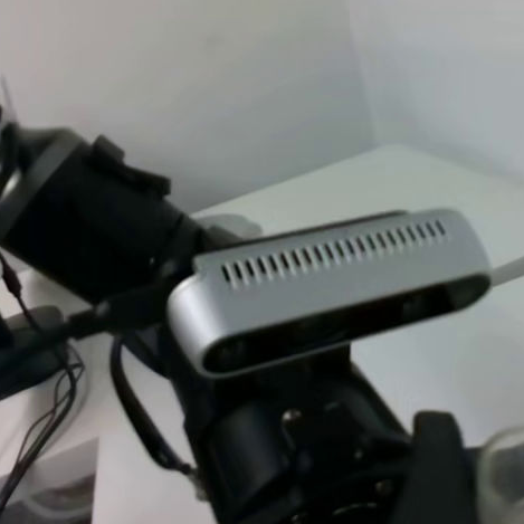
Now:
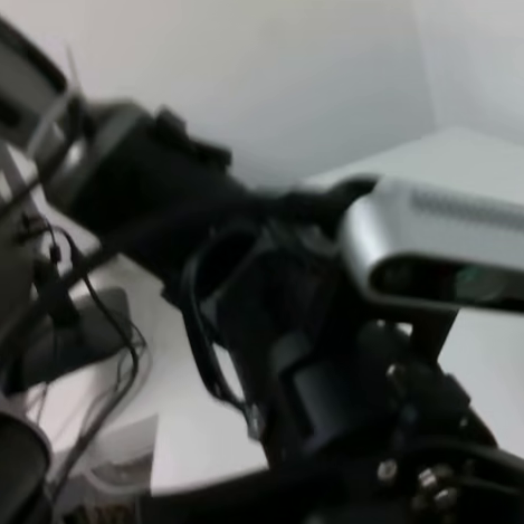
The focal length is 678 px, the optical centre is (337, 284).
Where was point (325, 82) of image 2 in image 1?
[265, 98]
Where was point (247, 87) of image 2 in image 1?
[186, 103]
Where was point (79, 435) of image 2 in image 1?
[17, 462]
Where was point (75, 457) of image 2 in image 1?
[12, 486]
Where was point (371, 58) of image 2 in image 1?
[310, 76]
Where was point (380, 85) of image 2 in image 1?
[319, 102]
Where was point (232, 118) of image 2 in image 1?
[171, 134]
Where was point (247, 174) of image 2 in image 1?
[187, 190]
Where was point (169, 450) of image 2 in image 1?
[111, 475]
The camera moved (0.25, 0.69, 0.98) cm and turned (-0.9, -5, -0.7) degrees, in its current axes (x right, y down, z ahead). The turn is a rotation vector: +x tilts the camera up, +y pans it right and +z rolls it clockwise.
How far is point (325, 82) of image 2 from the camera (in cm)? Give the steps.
Same point in image 1: (265, 98)
Lens distortion: small
With the camera's turn undone = (265, 98) rotated by (0.9, 5, 0.7) degrees = (327, 87)
Shift in y = 87 - 82 = 5 px, too small to triangulate
Depth by eye ≈ 127.7 cm
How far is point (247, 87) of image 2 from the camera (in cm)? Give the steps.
Same point in image 1: (186, 103)
Lens distortion: small
With the camera's turn undone = (186, 103) rotated by (0.9, 5, 0.7) degrees = (249, 93)
Shift in y = 93 - 87 = 6 px, too small to triangulate
Depth by eye ≈ 124.7 cm
